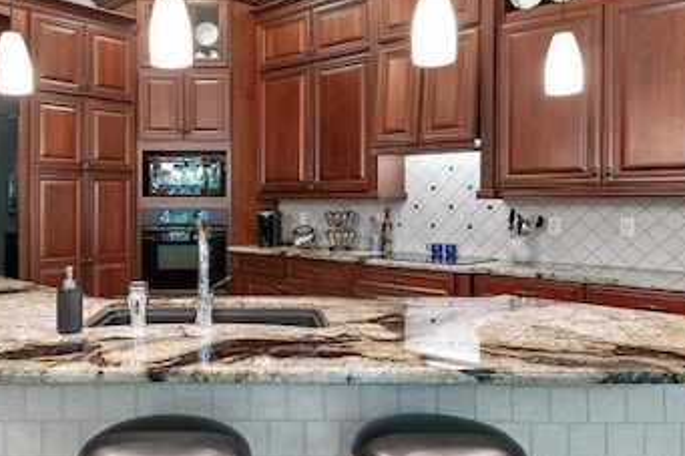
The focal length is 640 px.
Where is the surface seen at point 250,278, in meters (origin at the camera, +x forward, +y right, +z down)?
(4.49, -0.67, 0.35)

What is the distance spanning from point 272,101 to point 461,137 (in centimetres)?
156

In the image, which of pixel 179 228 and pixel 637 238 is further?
pixel 179 228

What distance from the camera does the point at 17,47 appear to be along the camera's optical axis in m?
2.01

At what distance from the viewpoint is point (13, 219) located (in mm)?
3820

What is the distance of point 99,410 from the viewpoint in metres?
1.55

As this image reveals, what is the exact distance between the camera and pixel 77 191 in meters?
4.20

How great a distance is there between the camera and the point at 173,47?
1.83 m

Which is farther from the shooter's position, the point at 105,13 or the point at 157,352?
the point at 105,13

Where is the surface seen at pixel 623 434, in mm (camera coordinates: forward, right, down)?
(1670, 668, 495)

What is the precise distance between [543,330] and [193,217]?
10.7 ft

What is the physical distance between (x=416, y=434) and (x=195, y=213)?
11.3ft

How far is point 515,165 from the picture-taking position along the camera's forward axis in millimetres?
3601

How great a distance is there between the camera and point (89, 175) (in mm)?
4263

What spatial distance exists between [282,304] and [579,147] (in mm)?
1950

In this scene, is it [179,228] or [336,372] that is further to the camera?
[179,228]

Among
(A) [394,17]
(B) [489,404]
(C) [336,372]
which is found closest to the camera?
(C) [336,372]

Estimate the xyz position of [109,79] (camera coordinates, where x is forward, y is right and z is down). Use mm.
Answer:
(4363, -1683, -1071)

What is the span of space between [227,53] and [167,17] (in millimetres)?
2820

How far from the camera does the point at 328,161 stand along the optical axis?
172 inches

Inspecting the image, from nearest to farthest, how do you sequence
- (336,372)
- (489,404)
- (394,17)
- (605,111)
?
1. (336,372)
2. (489,404)
3. (605,111)
4. (394,17)

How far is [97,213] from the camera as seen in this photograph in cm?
432

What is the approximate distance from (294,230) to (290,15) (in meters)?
1.58
